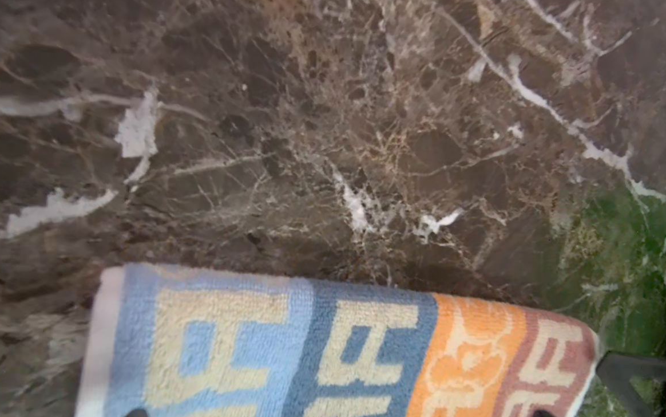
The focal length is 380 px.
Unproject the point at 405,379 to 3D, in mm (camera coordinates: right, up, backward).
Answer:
(31, -70, -167)

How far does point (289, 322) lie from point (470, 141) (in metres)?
0.123

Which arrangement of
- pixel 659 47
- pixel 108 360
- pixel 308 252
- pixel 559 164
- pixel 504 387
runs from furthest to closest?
pixel 659 47 > pixel 559 164 > pixel 504 387 > pixel 308 252 > pixel 108 360

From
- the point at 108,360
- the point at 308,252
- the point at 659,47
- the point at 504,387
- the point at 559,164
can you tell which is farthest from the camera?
the point at 659,47

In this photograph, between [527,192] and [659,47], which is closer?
[527,192]

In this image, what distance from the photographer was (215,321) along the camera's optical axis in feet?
0.403

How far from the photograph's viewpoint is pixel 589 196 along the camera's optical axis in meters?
0.249

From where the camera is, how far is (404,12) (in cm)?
16.9

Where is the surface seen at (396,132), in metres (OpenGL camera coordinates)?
(0.028, 0.031, -0.171)

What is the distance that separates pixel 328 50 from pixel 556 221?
0.174 meters

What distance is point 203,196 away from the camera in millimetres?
134

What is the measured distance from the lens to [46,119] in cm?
11.1

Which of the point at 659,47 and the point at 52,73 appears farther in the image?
the point at 659,47

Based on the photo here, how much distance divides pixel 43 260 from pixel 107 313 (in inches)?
1.01

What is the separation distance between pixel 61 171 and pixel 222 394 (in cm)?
8.3

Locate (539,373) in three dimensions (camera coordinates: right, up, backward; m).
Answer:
(0.113, -0.085, -0.210)

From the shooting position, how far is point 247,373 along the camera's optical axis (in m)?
0.132

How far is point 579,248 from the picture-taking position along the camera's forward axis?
248 millimetres

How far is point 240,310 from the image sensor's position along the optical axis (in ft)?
0.413

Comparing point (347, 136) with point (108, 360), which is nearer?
point (108, 360)

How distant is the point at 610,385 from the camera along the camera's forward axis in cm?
20.9

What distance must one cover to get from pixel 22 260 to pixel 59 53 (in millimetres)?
57

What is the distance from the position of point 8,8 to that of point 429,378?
0.193 meters
